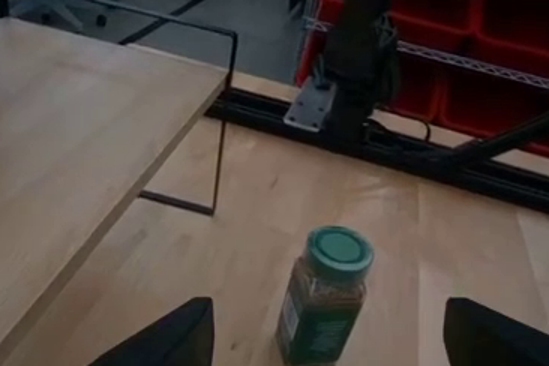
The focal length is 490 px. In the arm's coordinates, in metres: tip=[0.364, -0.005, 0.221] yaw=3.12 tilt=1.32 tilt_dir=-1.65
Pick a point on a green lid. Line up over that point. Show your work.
Green lid: pixel (338, 248)
Where the gripper would land: below the picture
Error right in the picture ≈ 0.045 m
Error up in the picture ≈ 0.176 m
Picture right, in the arm's axes = (cos(yaw), sin(yaw)) = (cos(3.12), sin(3.12)) = (-1.000, 0.022)
Picture up, in the arm's axes = (-sin(yaw), cos(yaw)) = (-0.022, -1.000)
Move = error right * picture right + error up * picture up = 0.045 * (-1.000, 0.022) + 0.176 * (-0.022, -1.000) = (-0.049, -0.175) m
New position = tip + move = (0.364, -0.005) + (-0.049, -0.175) = (0.315, -0.180) m
Length of the move = sqrt((-0.049)^2 + (-0.175)^2) = 0.182 m
Lined up before moving (within 0.02 m)? 0.182 >= 0.02, so no
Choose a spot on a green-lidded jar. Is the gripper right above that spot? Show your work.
Green-lidded jar: pixel (324, 297)
Where the gripper would land: below the picture
Error right in the picture ≈ 0.044 m
Error up in the picture ≈ 0.159 m
Picture right, in the arm's axes = (cos(yaw), sin(yaw)) = (cos(3.12), sin(3.12)) = (-1.000, 0.022)
Picture up, in the arm's axes = (-sin(yaw), cos(yaw)) = (-0.022, -1.000)
Move = error right * picture right + error up * picture up = 0.044 * (-1.000, 0.022) + 0.159 * (-0.022, -1.000) = (-0.047, -0.158) m
New position = tip + move = (0.364, -0.005) + (-0.047, -0.158) = (0.317, -0.163) m
Length of the move = sqrt((-0.047)^2 + (-0.158)^2) = 0.165 m
Lined up (within 0.02 m)? 0.165 >= 0.02, so no
